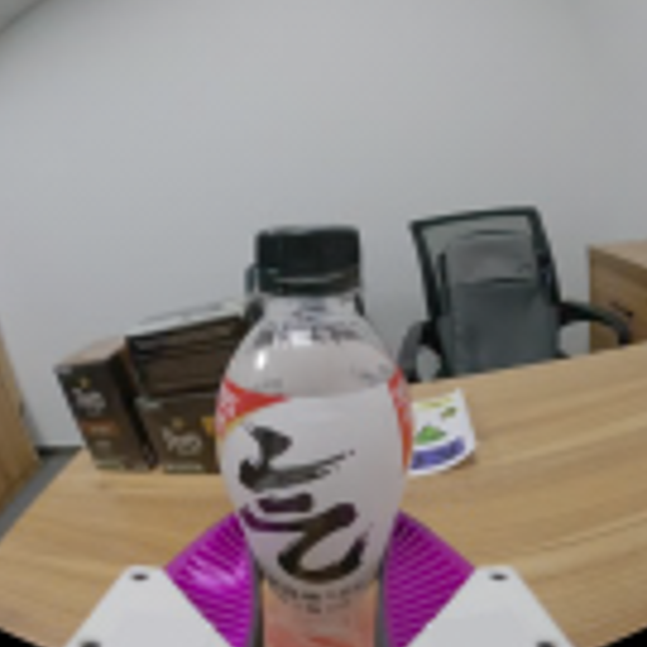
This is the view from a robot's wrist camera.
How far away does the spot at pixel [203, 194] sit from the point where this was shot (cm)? From where the picture was taken, the spot at pixel [203, 194] is about 155.8 cm away.
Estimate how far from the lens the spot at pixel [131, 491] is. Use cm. The depth of the spot at pixel [131, 491] is 41.0 cm.
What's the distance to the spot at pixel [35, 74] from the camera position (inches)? In camera coordinates, the spot at pixel [35, 74] has a depth of 55.8 in.
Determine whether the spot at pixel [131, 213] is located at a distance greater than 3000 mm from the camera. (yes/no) no
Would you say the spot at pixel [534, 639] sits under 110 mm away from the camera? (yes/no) yes
